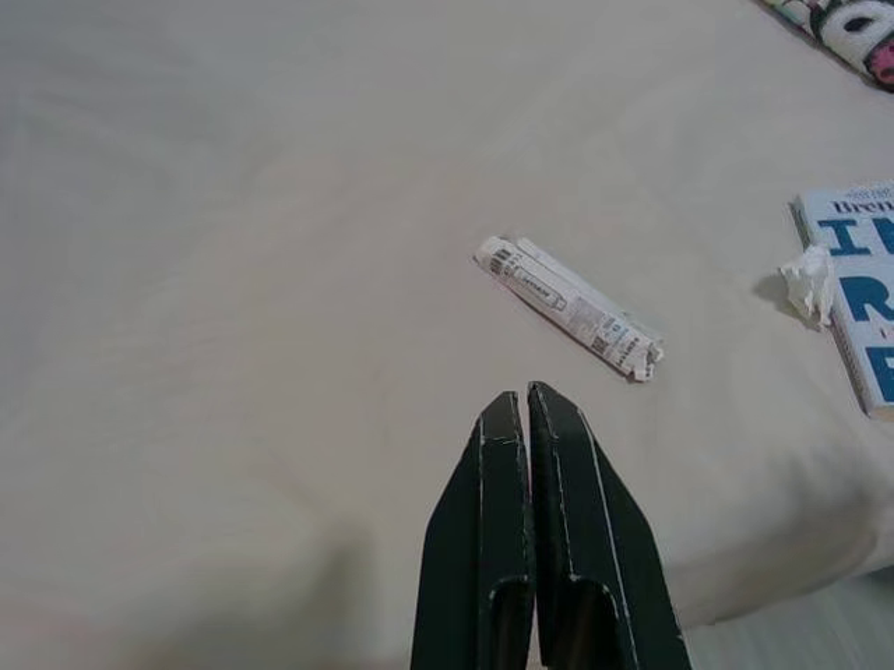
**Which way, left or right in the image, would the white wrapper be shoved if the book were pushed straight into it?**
left

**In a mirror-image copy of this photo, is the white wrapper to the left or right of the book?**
right

